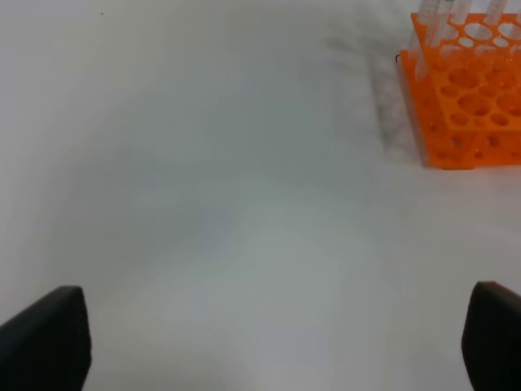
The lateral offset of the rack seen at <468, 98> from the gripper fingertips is 16 cm right.
